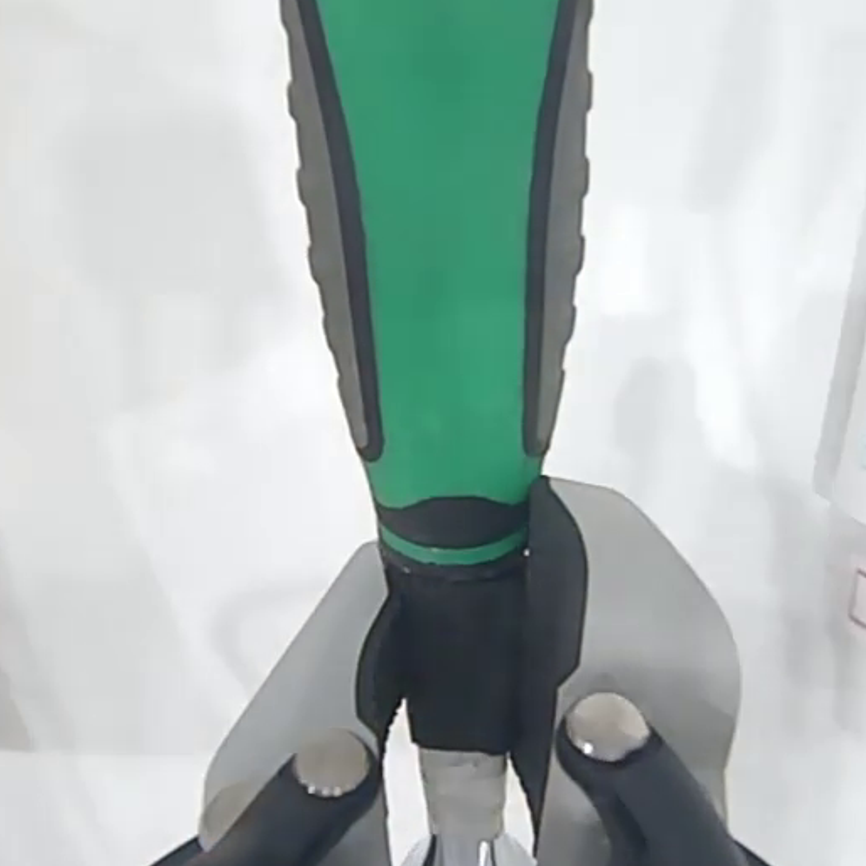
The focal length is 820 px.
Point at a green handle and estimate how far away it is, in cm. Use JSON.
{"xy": [438, 12], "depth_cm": 6.4}
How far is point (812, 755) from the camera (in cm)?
20.5
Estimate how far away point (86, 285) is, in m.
0.23
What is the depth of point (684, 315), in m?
0.18
